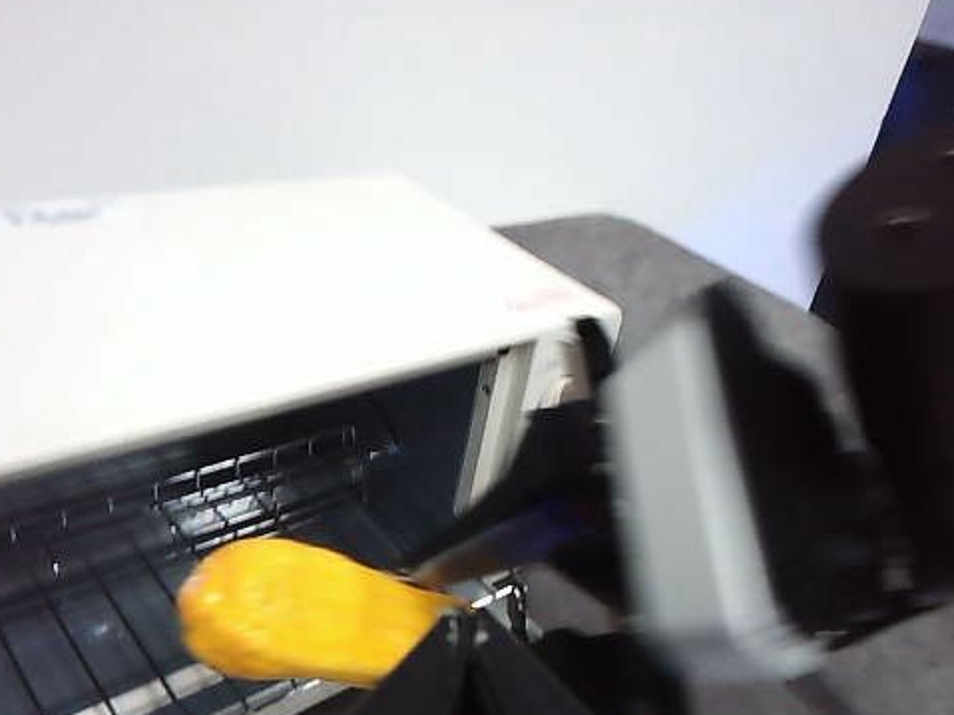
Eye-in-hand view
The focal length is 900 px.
Advising a photographer using on-camera flash on two matching objects: which risks being overexposed, the oven at pixel (176,297) or the corn at pixel (295,610)?
Answer: The corn.
If a ripple spread out evenly in all directions from the camera, which object would it pass first, the oven at pixel (176,297) or the corn at pixel (295,610)?
Answer: The corn.
Which side of the corn at pixel (295,610) would you tap to send it away from the middle of the picture, left or right?
Answer: Right.
Sorting by position in the frame with the highest in the image listed first, which of the corn at pixel (295,610) or the oven at pixel (176,297) comes first?
Answer: The oven.
